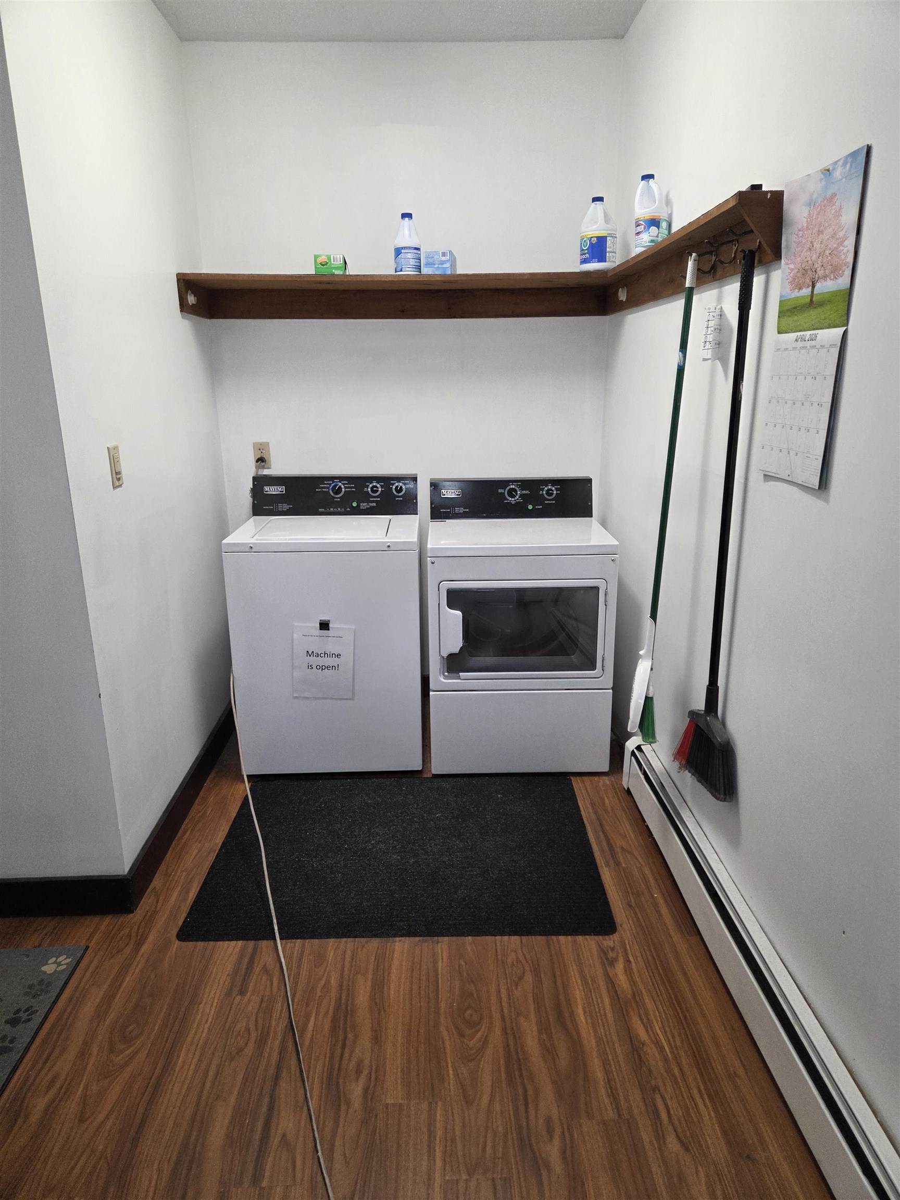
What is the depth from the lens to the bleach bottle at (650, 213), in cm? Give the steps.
Opposite edges: (651, 173), (651, 245)
Physical span parallel to the image plane ~ 23.5 cm
Span in the image = 245 - 173 = 72 px
Focal length ~ 800 px
Depth = focal length * physical span / span in the image = 800 * 23.5 / 72 = 261.1 cm
